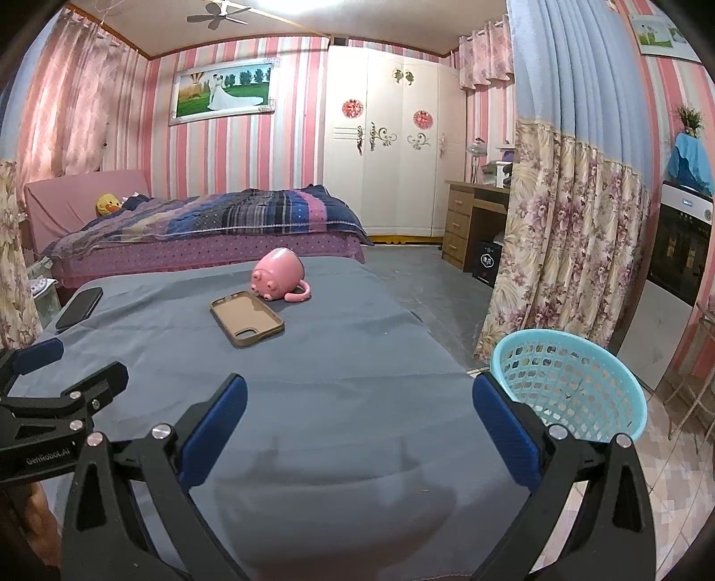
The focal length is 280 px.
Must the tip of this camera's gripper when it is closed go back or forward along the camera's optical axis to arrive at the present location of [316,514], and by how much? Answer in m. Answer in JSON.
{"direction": "forward", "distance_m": 0.020}

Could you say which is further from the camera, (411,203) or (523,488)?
(411,203)

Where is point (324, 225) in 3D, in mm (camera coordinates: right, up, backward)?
(-163, 329, -1292)

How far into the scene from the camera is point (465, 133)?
2.578 m

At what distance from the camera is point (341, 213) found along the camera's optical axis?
4.428ft

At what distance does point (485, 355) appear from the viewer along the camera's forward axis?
38.33 inches

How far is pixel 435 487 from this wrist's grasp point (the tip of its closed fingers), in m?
0.137

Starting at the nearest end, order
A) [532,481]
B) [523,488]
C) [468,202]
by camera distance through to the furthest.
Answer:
1. [532,481]
2. [523,488]
3. [468,202]

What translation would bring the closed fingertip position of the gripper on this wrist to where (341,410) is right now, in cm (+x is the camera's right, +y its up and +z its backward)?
(-1.7, -7.6, -11.7)

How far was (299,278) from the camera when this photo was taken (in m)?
0.463

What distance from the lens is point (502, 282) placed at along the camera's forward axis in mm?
863

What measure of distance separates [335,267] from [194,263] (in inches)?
39.45

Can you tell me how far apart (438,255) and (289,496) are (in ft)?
8.595

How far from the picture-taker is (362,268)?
1.932 feet

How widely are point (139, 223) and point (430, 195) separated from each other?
2678mm

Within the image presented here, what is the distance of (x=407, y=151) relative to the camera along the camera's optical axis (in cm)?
254.8

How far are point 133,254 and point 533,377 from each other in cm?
168.4

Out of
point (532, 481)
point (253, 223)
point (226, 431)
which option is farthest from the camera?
point (253, 223)

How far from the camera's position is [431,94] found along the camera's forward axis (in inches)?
91.63

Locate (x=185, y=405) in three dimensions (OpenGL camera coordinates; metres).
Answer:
(-0.176, -0.114, -0.225)

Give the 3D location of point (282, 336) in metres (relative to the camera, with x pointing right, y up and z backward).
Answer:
(-0.100, -0.057, -0.354)

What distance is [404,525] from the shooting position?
5.60 inches

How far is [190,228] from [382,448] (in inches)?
53.89

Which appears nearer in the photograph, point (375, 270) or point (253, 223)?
point (253, 223)

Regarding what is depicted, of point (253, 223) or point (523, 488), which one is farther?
point (253, 223)

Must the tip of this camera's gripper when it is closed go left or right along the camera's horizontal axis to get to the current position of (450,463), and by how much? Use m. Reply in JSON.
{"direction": "right", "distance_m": 0.077}

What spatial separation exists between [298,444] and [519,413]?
19.1cm
